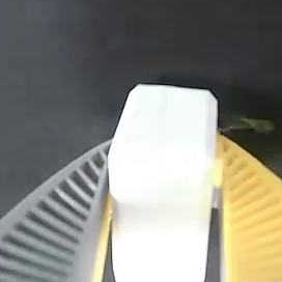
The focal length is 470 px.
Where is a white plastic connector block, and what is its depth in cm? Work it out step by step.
Location: (161, 220)
Edges: (111, 197), (211, 202)
Apparent size = sqrt((211 - 111)**2 + (202 - 197)**2) = 100 px
Physical size ~ 2.2 cm
Depth = focal length * physical size / apparent size = 470 * 2.2 / 100 = 10.3 cm
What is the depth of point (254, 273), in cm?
8.3
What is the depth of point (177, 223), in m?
0.105
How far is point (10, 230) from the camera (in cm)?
9.3
